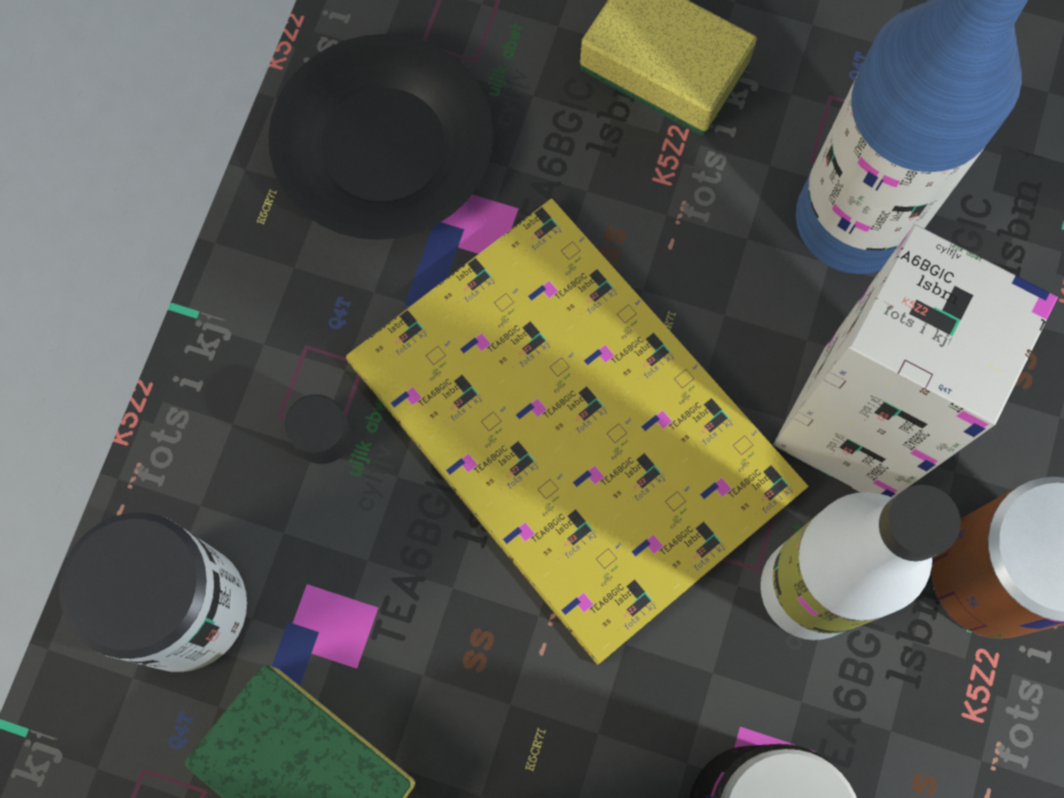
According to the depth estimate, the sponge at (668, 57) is 834 mm from the camera.
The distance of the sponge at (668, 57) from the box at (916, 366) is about 310 mm.
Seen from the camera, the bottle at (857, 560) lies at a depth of 616 mm.
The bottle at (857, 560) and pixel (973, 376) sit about 99 mm from each other.
